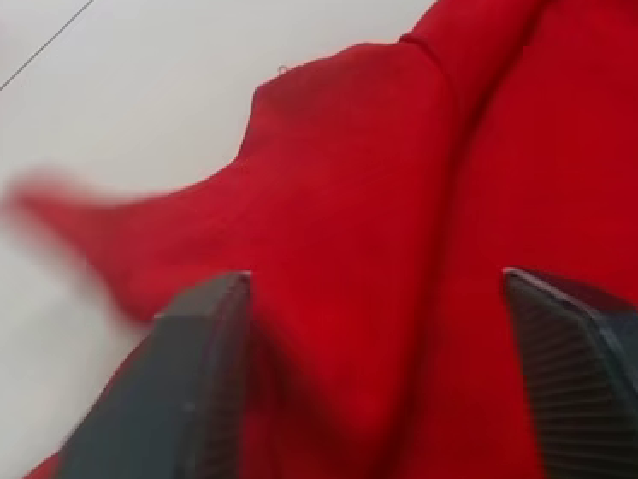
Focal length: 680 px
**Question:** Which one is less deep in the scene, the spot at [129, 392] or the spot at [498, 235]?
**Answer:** the spot at [129, 392]

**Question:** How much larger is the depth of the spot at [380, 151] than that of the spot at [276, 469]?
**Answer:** ~4.5 centimeters

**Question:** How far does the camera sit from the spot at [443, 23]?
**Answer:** ~18.2 centimeters

